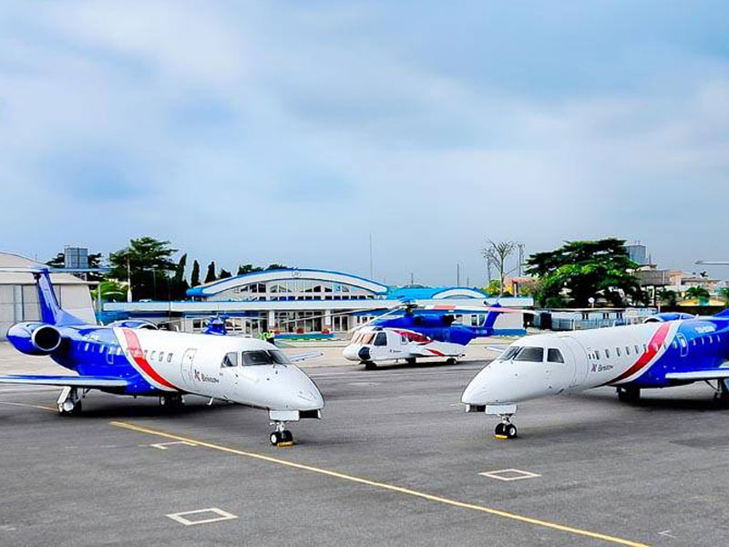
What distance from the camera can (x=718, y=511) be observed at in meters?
13.0

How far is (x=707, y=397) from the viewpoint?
28859mm

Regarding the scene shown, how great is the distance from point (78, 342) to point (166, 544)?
1761 centimetres

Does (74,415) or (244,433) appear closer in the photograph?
(244,433)

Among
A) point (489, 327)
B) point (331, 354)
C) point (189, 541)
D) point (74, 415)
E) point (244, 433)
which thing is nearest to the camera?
point (189, 541)

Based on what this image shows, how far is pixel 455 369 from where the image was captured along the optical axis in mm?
42625

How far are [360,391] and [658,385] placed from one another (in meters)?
11.8

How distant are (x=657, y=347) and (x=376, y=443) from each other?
1064cm

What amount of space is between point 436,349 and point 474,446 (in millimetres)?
26180

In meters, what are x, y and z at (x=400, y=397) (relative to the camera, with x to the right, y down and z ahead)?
(1.34, 4.62, 29.77)

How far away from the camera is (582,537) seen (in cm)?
1159

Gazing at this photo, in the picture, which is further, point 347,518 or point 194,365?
point 194,365

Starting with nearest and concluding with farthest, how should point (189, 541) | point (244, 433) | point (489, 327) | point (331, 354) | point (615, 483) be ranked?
point (189, 541), point (615, 483), point (244, 433), point (489, 327), point (331, 354)

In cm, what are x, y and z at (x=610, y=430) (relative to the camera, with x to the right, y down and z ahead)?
(656, 420, 2142)

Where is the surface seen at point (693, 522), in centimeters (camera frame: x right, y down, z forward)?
(507, 383, 1234)

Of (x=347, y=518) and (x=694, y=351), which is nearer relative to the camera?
(x=347, y=518)

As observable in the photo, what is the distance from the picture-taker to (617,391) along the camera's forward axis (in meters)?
28.7

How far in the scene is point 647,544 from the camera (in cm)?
1117

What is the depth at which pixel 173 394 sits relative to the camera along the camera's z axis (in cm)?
2433

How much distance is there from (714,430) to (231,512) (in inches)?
561

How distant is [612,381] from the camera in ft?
78.5

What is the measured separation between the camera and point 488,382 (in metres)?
19.9

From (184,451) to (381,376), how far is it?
20.9 meters
